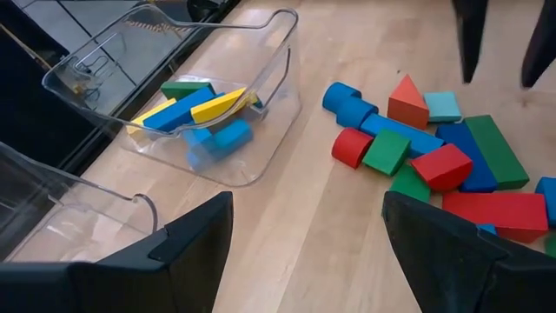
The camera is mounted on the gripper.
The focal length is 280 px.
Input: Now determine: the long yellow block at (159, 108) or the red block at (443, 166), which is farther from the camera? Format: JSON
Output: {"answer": "long yellow block"}
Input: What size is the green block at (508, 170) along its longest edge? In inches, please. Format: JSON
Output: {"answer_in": 2.9}
